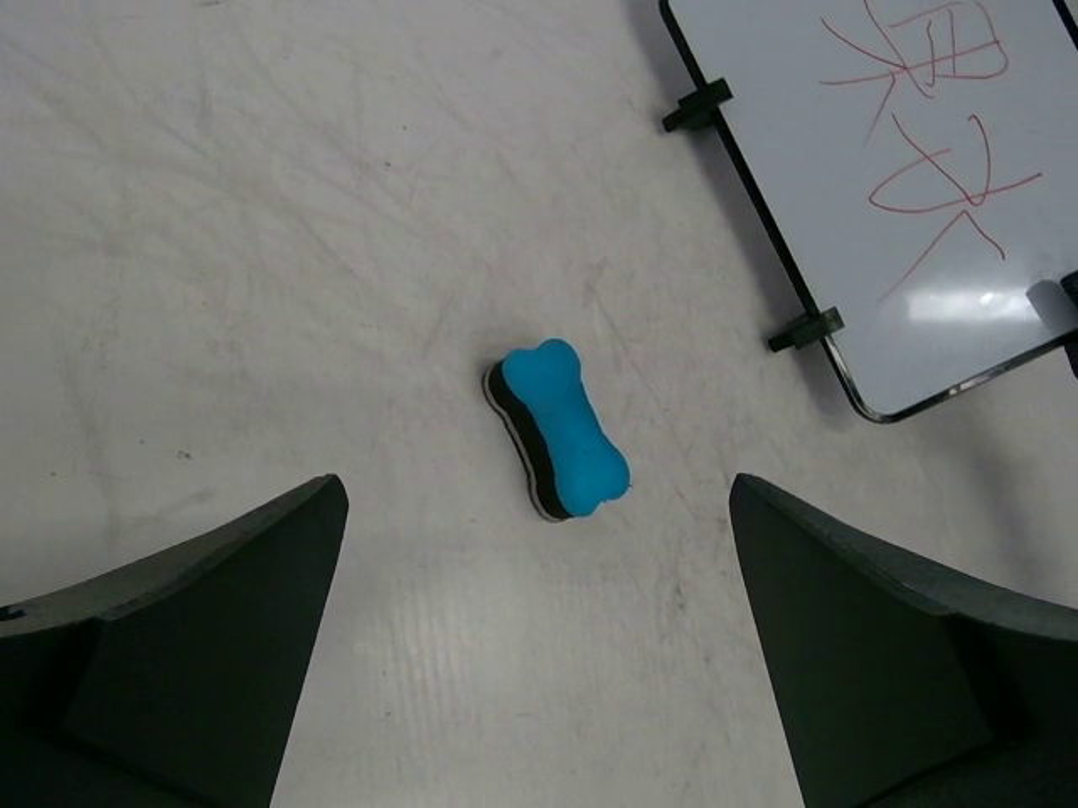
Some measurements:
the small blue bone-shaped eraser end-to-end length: 70 mm.
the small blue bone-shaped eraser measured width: 34 mm.
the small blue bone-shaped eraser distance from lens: 263 mm.
